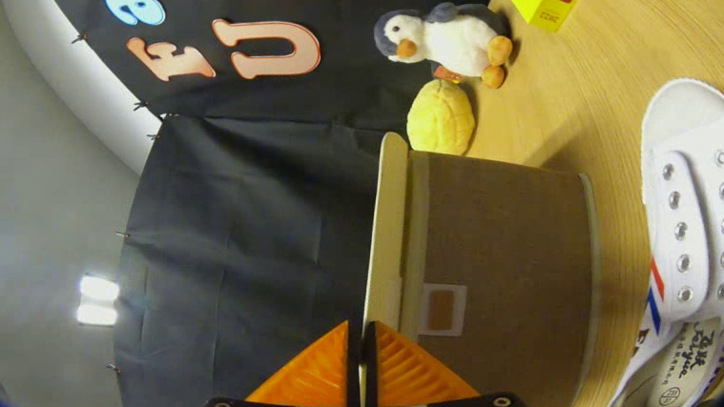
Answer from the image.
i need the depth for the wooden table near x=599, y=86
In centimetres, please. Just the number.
20.4
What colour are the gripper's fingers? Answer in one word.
Orange
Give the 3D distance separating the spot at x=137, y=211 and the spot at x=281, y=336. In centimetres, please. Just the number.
89.5
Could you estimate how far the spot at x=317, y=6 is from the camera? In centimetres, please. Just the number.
60.2
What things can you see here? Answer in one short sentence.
I can see a penguin plush, a yellow plush, a storage box, a sneaker, a bottle and some letters on a dark backdrop.
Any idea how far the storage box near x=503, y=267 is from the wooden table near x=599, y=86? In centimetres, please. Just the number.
21.1
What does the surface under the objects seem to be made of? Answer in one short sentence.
It seems to be made of wood or a wood-look laminate.
